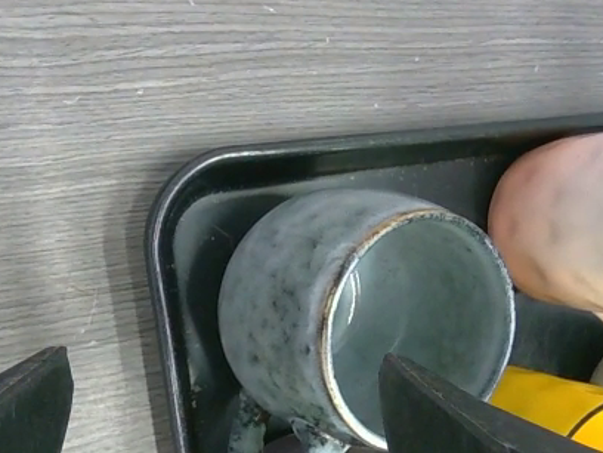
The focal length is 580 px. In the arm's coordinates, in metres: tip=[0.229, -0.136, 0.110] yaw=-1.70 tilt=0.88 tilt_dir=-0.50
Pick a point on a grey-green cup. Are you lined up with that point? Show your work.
Grey-green cup: pixel (306, 307)
Spot straight below the gripper: (133, 319)
Error right in the image ≈ 0.033 m
Error up in the image ≈ 0.012 m
Image right, in the arm's axes = (cos(yaw), sin(yaw)) = (cos(-1.70), sin(-1.70)) = (-0.129, -0.992)
Image up, in the arm's axes = (-sin(yaw), cos(yaw)) = (0.992, -0.129)
Move = error right * image right + error up * image up = 0.033 * (-0.129, -0.992) + 0.012 * (0.992, -0.129) = (0.008, -0.034) m
Target = tip + move = (0.229, -0.136) + (0.008, -0.034) = (0.237, -0.170) m
Length of the move = sqrt(0.008^2 + (-0.034)^2) = 0.035 m
Lined up (within 0.02 m)? 0.035 >= 0.02, so no
